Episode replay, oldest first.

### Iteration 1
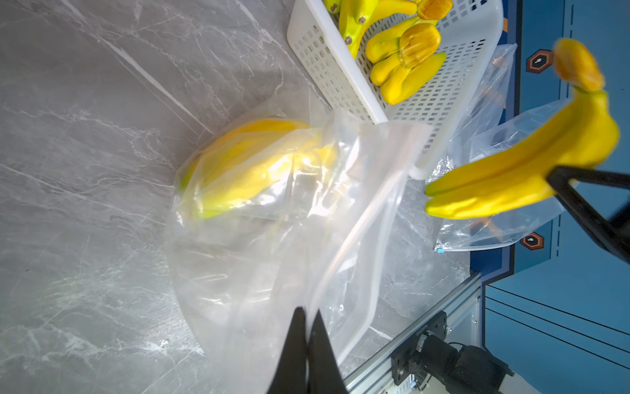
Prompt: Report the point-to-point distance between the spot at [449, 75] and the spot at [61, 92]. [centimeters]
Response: 48.5 cm

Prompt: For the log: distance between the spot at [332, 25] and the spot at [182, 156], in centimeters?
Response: 18.5 cm

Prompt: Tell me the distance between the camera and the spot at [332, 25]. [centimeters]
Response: 18.9 cm

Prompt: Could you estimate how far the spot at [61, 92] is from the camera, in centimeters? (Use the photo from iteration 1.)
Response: 18.0 cm

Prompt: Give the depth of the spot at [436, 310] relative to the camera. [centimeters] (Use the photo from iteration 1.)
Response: 53.5 cm


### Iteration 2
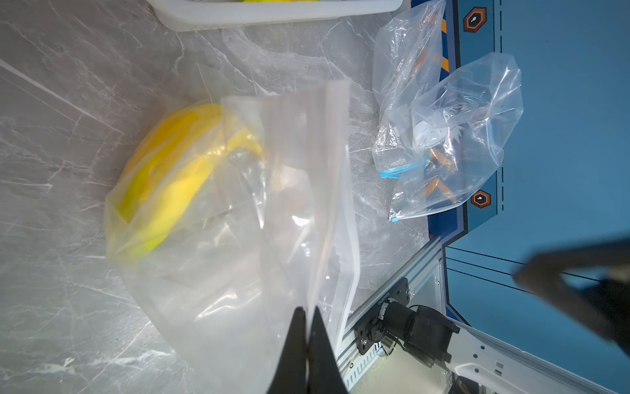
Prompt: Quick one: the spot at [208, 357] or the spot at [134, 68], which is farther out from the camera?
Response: the spot at [208, 357]


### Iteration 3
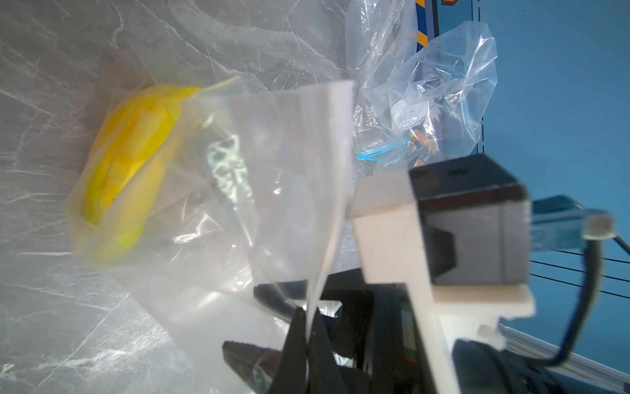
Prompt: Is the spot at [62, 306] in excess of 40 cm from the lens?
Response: no

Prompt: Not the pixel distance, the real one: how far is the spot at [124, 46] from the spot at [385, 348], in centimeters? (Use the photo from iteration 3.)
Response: 32.7 cm

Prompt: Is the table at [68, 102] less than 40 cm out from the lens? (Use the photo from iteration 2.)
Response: yes

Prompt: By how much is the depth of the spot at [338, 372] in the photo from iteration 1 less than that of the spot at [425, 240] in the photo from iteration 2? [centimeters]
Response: 56.9 cm

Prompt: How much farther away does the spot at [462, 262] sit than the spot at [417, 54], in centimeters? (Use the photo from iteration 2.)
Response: 27.6 cm

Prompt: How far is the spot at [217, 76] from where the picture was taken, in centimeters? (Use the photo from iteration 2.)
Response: 27.1 cm

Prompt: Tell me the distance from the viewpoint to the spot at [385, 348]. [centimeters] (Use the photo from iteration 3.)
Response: 10.2 cm

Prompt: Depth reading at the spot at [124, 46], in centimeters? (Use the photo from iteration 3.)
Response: 22.3 cm

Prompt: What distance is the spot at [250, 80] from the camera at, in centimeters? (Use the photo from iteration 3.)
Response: 30.9 cm

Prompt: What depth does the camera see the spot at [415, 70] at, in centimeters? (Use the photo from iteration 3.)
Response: 33.9 cm

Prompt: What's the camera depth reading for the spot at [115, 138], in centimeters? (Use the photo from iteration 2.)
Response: 21.7 cm

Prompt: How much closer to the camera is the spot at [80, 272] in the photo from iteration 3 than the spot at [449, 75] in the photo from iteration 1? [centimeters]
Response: 15.2 cm

